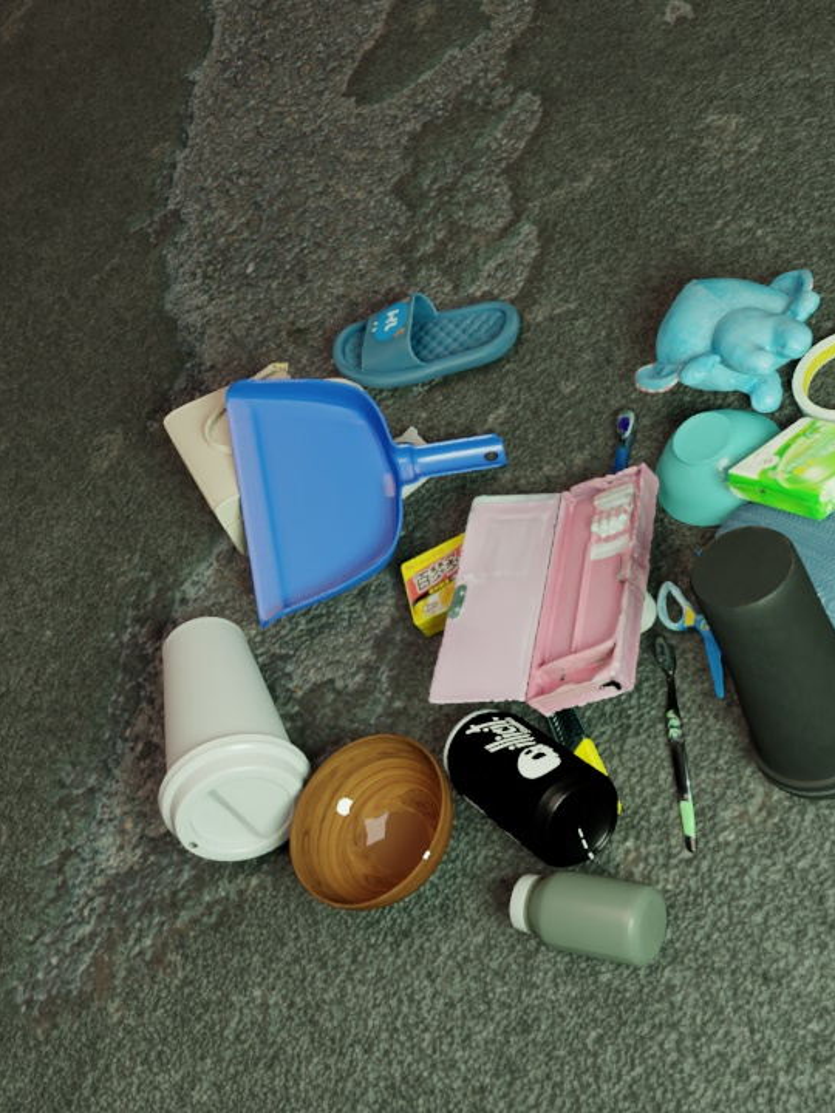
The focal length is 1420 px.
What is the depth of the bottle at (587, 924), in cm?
105.0
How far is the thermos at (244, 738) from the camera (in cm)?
128.2
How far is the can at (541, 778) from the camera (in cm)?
110.7
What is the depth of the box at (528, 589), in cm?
119.1
